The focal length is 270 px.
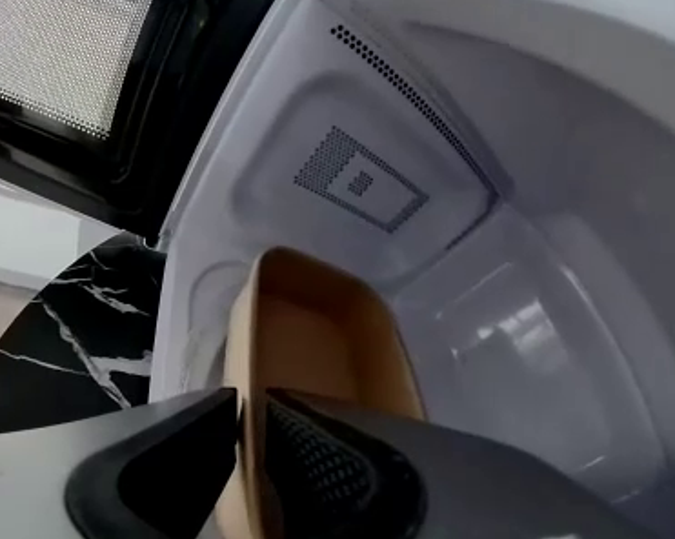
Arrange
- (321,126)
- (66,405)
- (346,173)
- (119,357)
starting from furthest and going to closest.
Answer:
1. (346,173)
2. (321,126)
3. (119,357)
4. (66,405)

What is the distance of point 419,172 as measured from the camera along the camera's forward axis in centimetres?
24.5

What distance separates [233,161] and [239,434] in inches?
6.08

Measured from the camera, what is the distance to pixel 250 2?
0.100 m

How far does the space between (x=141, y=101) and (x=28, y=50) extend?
0.311ft

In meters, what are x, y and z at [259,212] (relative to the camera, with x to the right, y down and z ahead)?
(-0.063, -0.048, 0.217)

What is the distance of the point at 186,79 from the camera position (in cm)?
11.9

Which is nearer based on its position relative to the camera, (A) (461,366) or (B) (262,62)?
(B) (262,62)

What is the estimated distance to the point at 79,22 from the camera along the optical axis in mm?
76

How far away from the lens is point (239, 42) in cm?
11.4

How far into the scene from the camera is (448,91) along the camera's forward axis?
16.5 cm

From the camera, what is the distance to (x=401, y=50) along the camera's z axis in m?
0.134

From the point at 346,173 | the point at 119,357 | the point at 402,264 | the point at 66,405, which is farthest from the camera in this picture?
the point at 402,264

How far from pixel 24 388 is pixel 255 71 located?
0.755ft

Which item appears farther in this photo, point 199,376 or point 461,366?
point 461,366

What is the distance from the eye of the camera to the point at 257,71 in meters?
0.125

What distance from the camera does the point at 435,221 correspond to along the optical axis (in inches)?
11.34

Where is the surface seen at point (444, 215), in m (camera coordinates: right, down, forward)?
(0.111, -0.053, 0.283)

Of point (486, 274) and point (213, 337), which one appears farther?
point (486, 274)

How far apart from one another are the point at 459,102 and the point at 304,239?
169 mm

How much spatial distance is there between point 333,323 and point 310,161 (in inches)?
4.81

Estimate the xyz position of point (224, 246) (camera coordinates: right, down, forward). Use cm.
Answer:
(-8.8, -1.8, 20.1)
